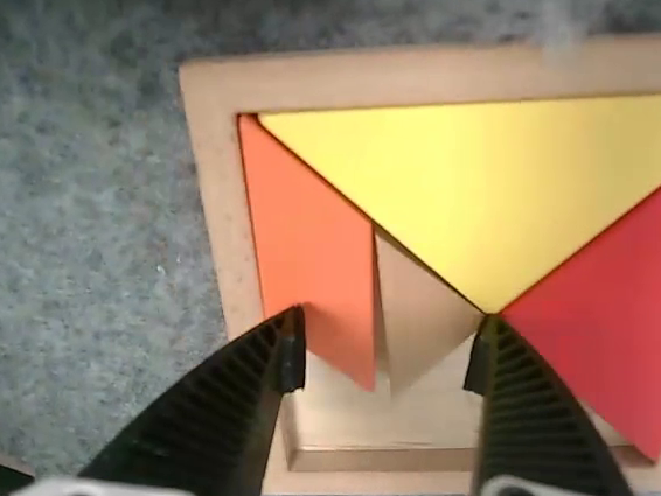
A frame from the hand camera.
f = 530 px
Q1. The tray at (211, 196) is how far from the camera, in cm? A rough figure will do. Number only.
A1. 12

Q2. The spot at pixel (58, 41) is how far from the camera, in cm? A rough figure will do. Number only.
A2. 11

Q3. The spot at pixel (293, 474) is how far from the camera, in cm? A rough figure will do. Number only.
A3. 16

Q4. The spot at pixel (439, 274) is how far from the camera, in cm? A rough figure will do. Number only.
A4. 13

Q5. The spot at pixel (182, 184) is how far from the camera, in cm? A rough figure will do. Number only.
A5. 12

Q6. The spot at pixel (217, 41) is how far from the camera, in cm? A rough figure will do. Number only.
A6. 11

